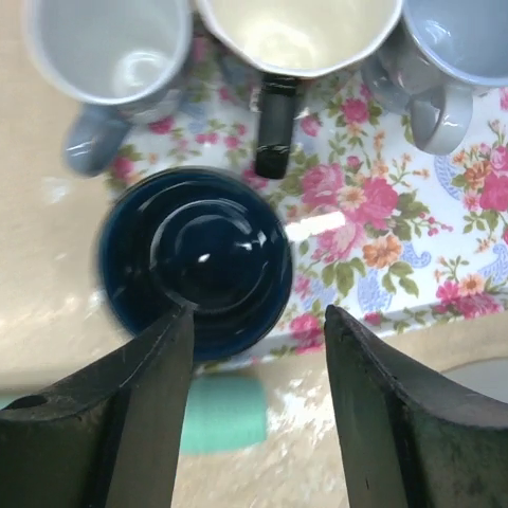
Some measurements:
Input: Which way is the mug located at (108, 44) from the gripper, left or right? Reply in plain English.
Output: From the hand's current position, the mug located at (108, 44) is to the left.
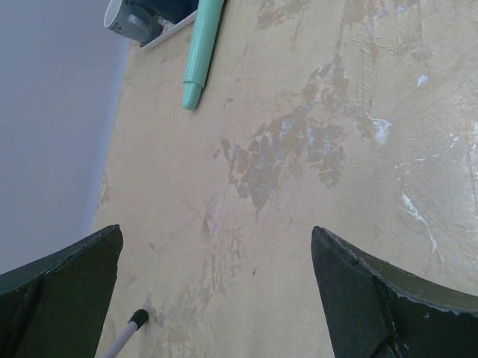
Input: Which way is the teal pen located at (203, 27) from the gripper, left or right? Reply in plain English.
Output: From the hand's current position, the teal pen located at (203, 27) is to the left.
